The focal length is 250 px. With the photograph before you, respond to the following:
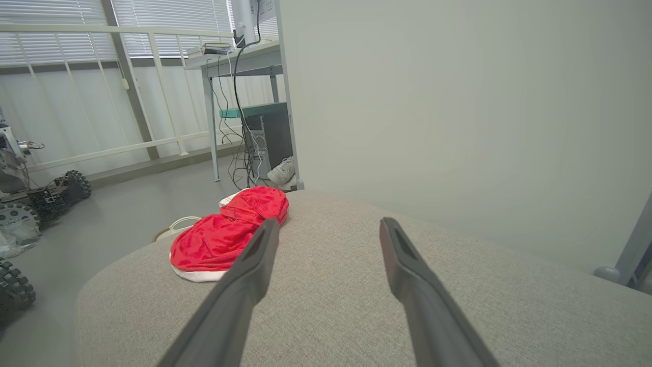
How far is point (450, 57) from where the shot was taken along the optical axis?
54.2 centimetres

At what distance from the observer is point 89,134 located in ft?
5.392

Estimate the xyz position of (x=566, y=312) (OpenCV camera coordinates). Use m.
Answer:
(0.234, 0.107, 0.235)

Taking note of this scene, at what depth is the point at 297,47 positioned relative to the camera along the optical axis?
2.708 feet

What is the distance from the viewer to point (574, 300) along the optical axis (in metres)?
0.249

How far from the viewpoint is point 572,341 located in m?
0.205

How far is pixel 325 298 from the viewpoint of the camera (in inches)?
10.72

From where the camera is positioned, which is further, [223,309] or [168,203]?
[168,203]

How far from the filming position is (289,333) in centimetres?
23.9

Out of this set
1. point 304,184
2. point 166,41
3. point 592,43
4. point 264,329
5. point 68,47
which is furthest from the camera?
point 166,41

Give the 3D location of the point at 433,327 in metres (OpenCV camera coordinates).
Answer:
(0.026, 0.030, 0.061)

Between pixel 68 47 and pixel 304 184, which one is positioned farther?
pixel 68 47

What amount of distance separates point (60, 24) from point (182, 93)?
726 millimetres

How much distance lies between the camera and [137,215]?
1.448 m

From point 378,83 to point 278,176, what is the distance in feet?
3.116

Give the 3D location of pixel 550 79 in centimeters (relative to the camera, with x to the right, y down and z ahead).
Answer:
(41.2, -22.8, 44.4)

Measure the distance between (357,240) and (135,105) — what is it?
2.076m

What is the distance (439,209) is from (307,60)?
0.622 metres

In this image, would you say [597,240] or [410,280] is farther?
[597,240]

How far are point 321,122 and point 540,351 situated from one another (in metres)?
0.802

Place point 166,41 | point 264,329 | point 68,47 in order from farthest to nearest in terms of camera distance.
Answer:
point 166,41
point 68,47
point 264,329

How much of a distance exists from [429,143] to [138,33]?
2008mm

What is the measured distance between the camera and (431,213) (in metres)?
0.698
